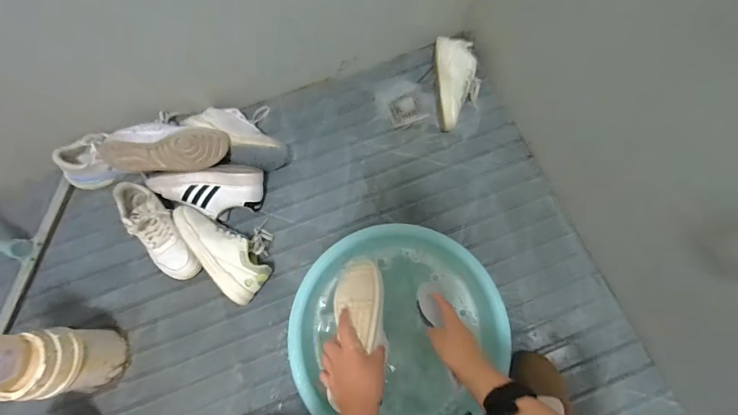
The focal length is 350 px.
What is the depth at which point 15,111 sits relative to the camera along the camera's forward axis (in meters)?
0.755

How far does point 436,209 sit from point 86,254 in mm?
791

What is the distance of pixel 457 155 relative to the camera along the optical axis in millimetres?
842

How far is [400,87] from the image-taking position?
35.81 inches

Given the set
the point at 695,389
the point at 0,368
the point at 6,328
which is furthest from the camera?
the point at 6,328

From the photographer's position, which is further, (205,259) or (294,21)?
(294,21)

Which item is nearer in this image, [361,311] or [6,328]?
[361,311]

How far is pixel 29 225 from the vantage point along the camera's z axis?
86.1 cm

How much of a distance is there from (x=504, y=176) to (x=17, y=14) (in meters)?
1.039

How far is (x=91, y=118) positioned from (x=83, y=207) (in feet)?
0.726

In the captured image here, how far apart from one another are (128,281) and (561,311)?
0.935 metres

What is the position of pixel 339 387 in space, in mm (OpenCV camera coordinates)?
(-42, 259, 508)

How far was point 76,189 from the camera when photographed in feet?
2.746

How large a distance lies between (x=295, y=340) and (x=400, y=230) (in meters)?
0.282

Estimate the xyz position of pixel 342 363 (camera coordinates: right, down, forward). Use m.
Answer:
(-0.039, 0.230, 0.521)

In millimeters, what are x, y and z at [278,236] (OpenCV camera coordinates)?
(-205, 66, 795)

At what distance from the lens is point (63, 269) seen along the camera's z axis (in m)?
0.763

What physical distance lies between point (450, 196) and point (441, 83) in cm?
26.1

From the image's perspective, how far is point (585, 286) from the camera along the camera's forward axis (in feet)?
2.446

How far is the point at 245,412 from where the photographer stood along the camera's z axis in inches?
27.06

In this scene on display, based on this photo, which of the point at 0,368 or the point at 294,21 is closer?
the point at 0,368

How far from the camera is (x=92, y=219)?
2.668ft

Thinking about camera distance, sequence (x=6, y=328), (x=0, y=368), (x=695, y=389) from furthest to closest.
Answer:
(x=6, y=328) > (x=695, y=389) > (x=0, y=368)
